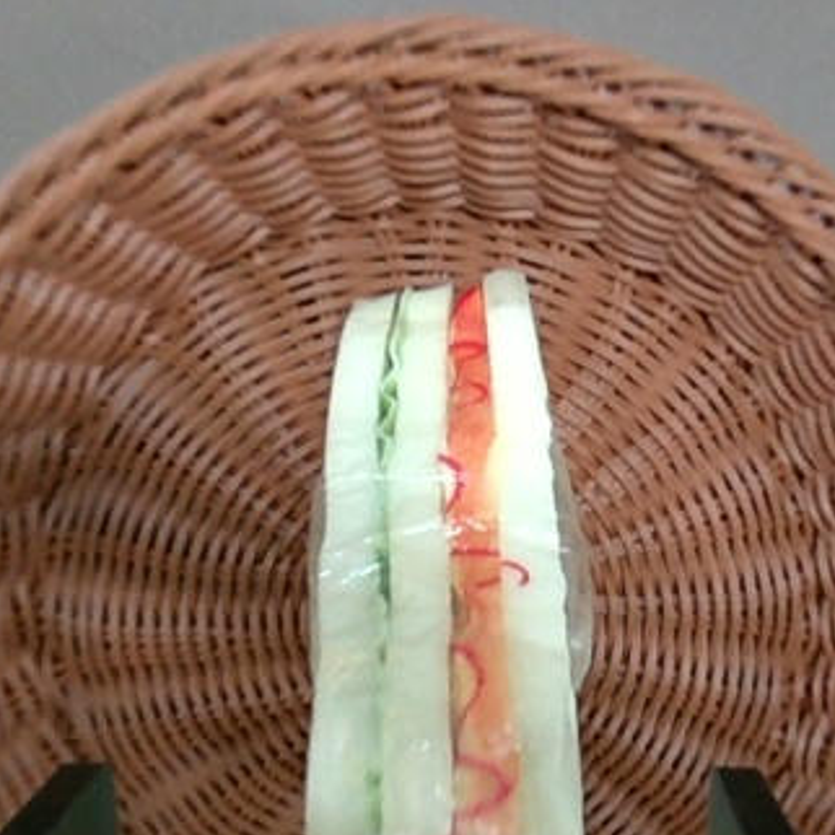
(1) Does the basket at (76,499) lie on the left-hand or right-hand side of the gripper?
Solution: Left
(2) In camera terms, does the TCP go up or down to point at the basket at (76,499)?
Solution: Up
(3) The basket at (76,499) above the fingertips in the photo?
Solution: Yes
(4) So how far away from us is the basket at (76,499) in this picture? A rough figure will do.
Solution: ~28 centimeters
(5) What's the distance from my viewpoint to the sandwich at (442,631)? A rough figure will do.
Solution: ~19 centimeters
